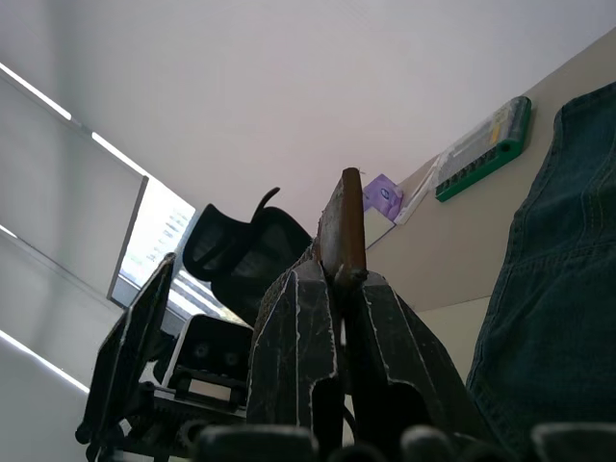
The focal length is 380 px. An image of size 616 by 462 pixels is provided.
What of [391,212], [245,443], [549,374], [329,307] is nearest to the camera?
[245,443]

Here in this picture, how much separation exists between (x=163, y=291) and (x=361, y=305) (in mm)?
115

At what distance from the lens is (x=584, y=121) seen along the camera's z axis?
1.214 ft

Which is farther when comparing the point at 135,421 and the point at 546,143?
the point at 546,143

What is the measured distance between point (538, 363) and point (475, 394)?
0.158 ft

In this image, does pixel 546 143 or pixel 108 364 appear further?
pixel 546 143

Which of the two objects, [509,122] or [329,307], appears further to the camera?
[509,122]

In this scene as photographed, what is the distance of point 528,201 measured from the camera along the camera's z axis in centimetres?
35.8

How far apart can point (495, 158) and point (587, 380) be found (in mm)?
329

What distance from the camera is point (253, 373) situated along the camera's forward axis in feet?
0.20

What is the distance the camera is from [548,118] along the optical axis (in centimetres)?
45.5

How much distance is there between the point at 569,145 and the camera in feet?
1.21

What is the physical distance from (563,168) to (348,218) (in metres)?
0.36

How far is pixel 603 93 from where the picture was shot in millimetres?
364

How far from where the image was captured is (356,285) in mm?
78

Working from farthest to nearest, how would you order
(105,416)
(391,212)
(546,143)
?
(391,212)
(546,143)
(105,416)

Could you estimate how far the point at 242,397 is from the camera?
0.18m

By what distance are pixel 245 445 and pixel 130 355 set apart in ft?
0.35

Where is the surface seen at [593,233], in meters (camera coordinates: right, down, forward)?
(0.208, 0.005, 0.268)

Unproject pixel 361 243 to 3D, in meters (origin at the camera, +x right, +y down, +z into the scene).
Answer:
(0.011, 0.003, 0.079)

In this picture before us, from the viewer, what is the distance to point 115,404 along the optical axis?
0.14m

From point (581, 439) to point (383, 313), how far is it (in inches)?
1.30

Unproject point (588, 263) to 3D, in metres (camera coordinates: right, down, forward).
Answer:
(0.194, 0.025, 0.254)
